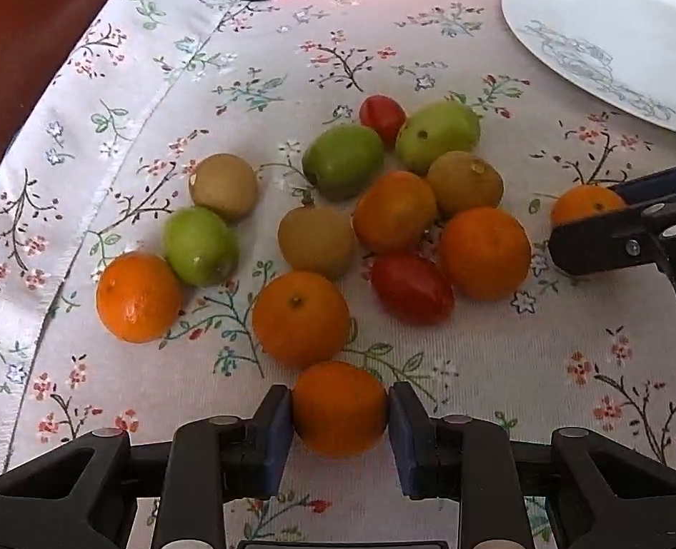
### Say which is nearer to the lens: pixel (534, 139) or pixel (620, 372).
pixel (620, 372)

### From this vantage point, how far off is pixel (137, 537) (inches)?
6.0

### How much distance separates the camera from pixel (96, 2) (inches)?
11.4

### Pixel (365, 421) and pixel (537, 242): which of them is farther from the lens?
pixel (537, 242)

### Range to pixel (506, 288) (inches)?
7.0

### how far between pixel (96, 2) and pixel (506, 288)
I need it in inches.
11.9

